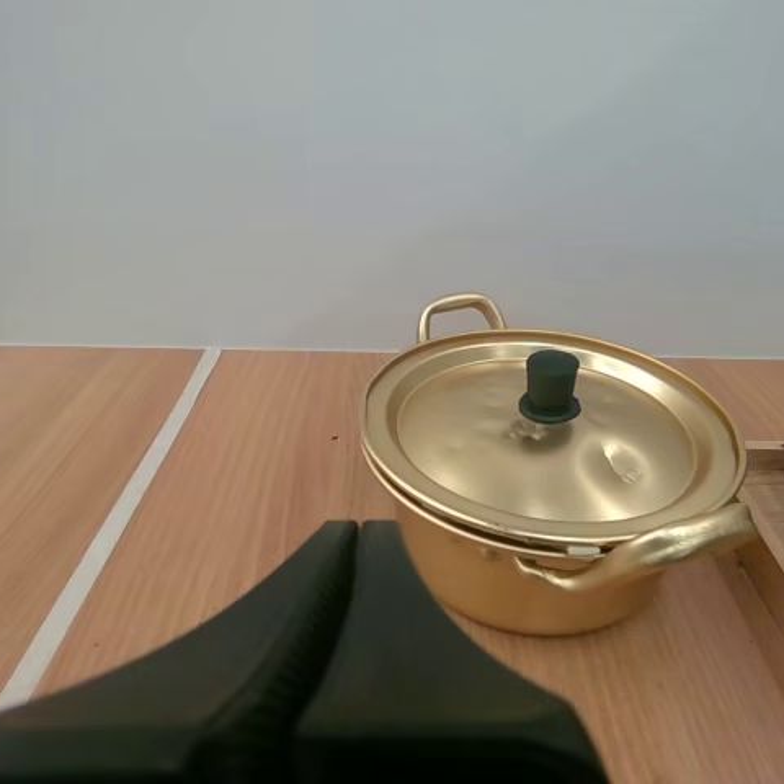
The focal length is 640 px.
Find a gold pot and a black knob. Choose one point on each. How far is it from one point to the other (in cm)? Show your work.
Gold pot: pixel (556, 489), depth ≈ 24.6 cm
Black knob: pixel (549, 386), depth ≈ 27.5 cm
Offset in the image plane ≈ 4.0 cm
Depth offset = 27.5 − 24.6 = 2.9 cm
Distance = √(offset in the image plane² + depth offset²) = √(4.0² + 2.9²) = 4.9 cm
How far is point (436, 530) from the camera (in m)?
0.246
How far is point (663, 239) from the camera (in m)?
0.455
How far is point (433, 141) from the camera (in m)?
0.419
